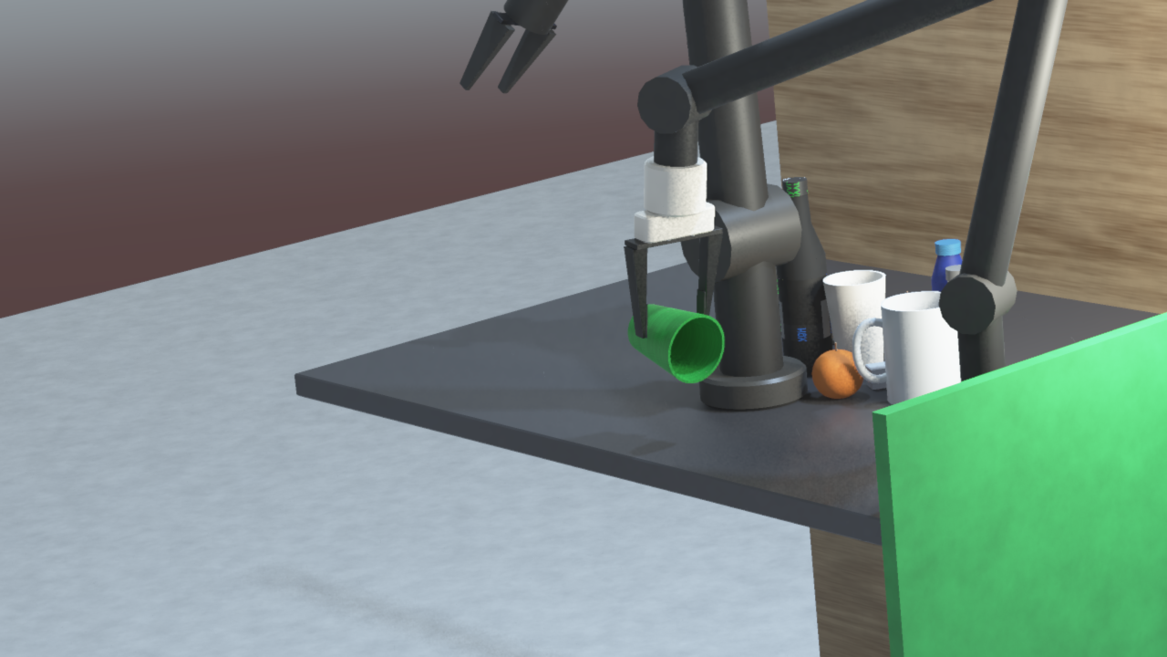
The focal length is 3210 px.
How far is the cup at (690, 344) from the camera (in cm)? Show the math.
Actual span ≈ 9.7 cm
Opposite edges: (647, 314), (718, 364)
Apparent span = √((718 − 647)² + (364 − 314)²) = 87 px
Distance from the camera = focal length × actual span / apparent span = 3210 × 9.7 / 87 = 357.9 cm
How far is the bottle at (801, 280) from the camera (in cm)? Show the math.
Actual span ≈ 23.6 cm
Opposite edges: (794, 177), (809, 372)
Apparent span = √((809 − 794)² + (372 − 177)²) = 196 px
Distance from the camera = focal length × actual span / apparent span = 3210 × 23.6 / 196 = 386.5 cm
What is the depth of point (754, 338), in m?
3.717
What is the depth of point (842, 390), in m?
3.707
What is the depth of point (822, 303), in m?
3.840
